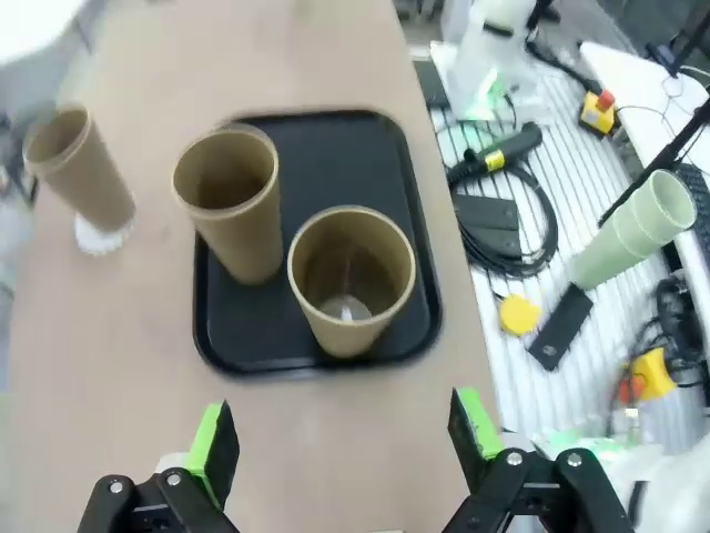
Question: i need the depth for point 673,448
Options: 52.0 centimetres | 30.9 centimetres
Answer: 52.0 centimetres

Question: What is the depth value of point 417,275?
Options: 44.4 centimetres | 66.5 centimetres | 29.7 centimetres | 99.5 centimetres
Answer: 44.4 centimetres

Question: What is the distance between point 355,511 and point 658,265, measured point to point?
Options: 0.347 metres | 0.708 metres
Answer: 0.708 metres

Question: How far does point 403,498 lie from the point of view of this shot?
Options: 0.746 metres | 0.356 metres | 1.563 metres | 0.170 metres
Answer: 0.356 metres

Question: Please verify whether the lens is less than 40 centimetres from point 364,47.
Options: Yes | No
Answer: No

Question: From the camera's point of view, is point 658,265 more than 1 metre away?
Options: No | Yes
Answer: No

